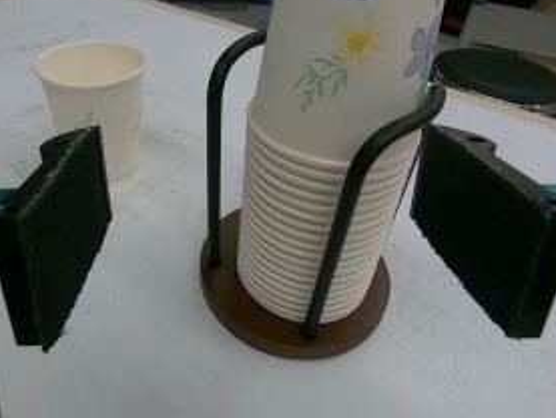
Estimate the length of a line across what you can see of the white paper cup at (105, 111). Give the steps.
Physical size ~ 5.6 cm
Edge pixels: (53, 111), (141, 111)
Apparent size = 141 - 53 = 88 px
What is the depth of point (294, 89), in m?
0.153
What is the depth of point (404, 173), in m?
0.175
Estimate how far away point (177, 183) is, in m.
0.316
